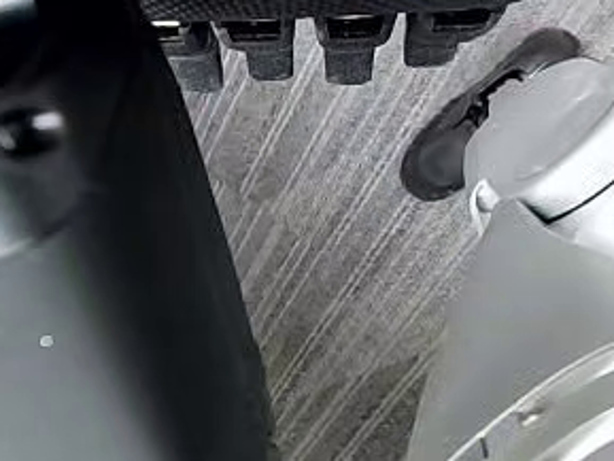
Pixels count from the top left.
Query: Please determine whether the spot at pixel x=213, y=79 is closer to the camera than the spot at pixel x=453, y=113. Write 1 for yes and 0 for no.
Result: 1
